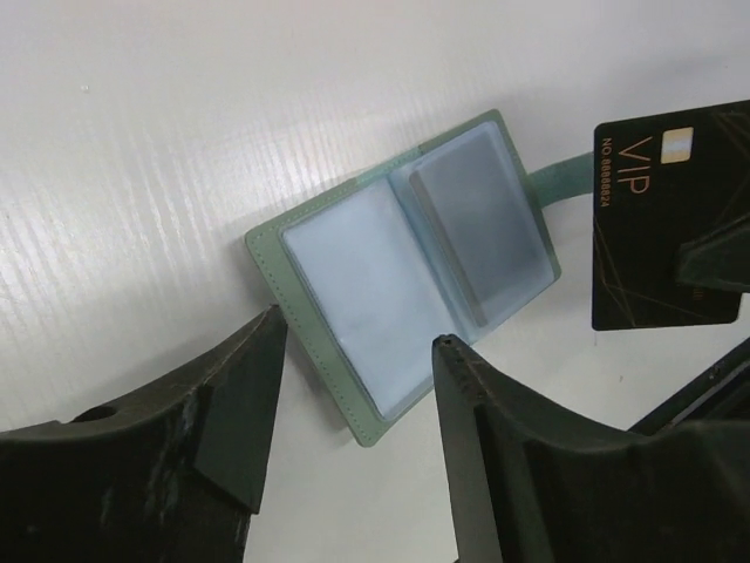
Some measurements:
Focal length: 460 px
**Question:** Estimate the black VIP credit card's position minus the fingertip point, component-wise along the camera axes x forward, y right, z down, in inches.
**Answer:** 0.3, 4.2, -2.3

